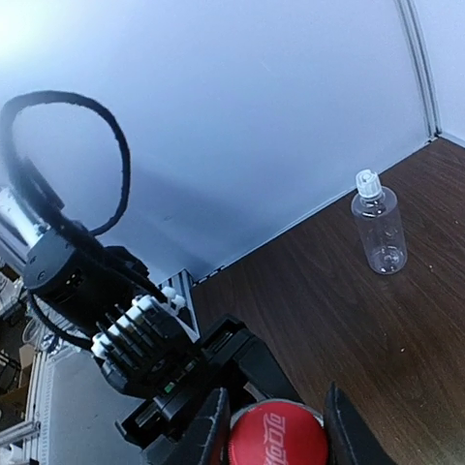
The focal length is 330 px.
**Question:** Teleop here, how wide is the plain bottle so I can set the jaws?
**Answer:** That'd be about 6.3 centimetres.

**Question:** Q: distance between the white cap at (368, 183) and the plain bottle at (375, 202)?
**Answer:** ~3.2 centimetres

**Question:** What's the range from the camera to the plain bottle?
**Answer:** That's 43.8 centimetres.

